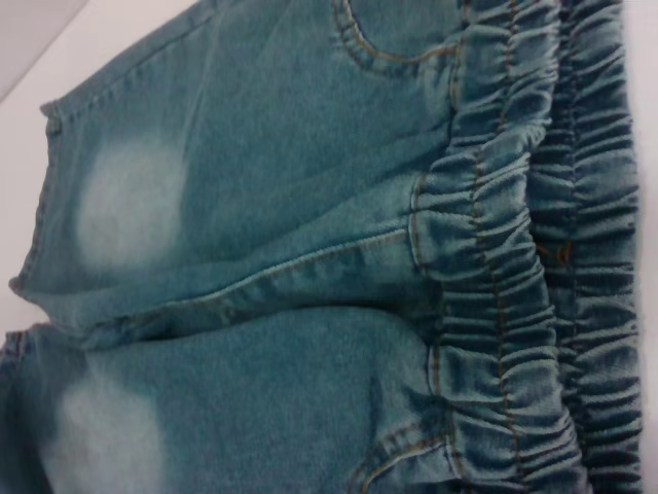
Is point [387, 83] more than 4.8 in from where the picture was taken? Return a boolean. True
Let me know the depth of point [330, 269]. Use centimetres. 26.7 cm
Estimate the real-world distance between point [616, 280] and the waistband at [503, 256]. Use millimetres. 39 mm
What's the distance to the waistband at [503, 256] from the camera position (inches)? 8.7 in
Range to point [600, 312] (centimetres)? 22.0 cm
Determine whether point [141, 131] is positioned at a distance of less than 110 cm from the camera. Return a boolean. True
